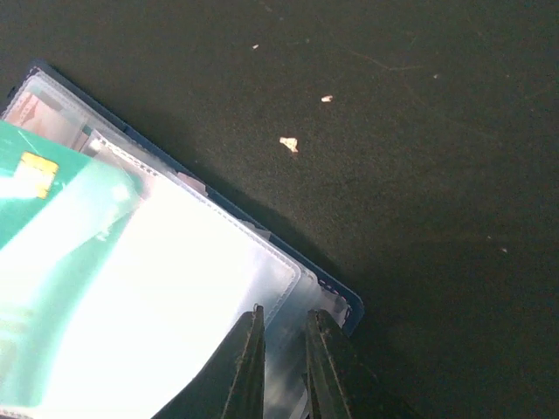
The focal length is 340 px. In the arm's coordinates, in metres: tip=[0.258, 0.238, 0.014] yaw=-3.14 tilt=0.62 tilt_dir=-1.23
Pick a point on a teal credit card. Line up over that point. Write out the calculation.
Teal credit card: at (68, 204)
Spot straight below the gripper: (287, 328)
Error right in the image ~ -0.060 m
Error up in the image ~ 0.035 m
Image right, in the arm's axes = (cos(yaw), sin(yaw)) = (cos(-3.14), sin(-3.14)) = (-1.000, -0.002)
Image up, in the arm's axes = (-sin(yaw), cos(yaw)) = (0.002, -1.000)
Move = error right * image right + error up * image up = -0.060 * (-1.000, -0.002) + 0.035 * (0.002, -1.000) = (0.060, -0.035) m
Goal = tip + move = (0.258, 0.238) + (0.060, -0.035) = (0.318, 0.203) m
Distance to move = sqrt(0.060**2 + (-0.035)**2) = 0.069 m
Lined up before the move (within 0.02 m)? 0.069 >= 0.02, so no
